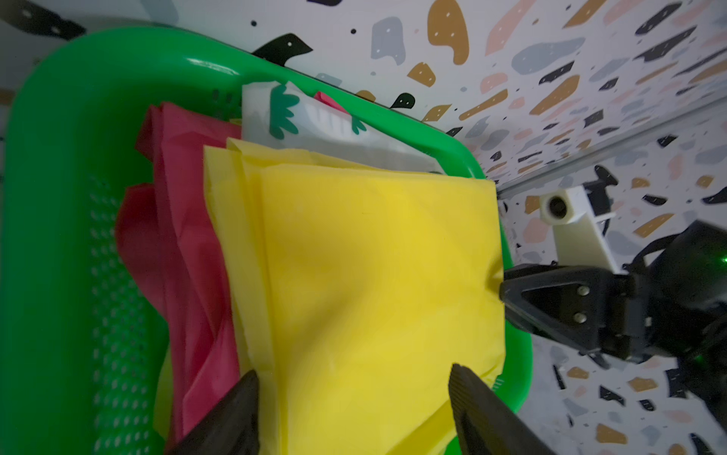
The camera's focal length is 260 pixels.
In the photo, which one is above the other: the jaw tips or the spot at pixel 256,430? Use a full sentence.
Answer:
The jaw tips appear above the spot at pixel 256,430 in the photo.
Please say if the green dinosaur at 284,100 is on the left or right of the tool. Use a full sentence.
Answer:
In this image, the green dinosaur at 284,100 sits on the gripper's left.
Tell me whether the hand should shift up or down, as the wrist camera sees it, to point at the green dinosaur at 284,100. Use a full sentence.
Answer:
In the camera picture, the jaws need to travel toward the green dinosaur at 284,100 by going up.
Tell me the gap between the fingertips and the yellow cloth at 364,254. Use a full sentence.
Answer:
The distance separating the yellow cloth at 364,254 from the fingertips is 5.5 centimetres.
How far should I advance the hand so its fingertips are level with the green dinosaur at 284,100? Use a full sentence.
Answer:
The approach depth from the fingertips to the green dinosaur at 284,100 is about 9.2 centimetres.
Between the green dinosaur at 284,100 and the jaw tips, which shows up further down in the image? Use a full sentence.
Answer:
In the image, the jaw tips appear further down.
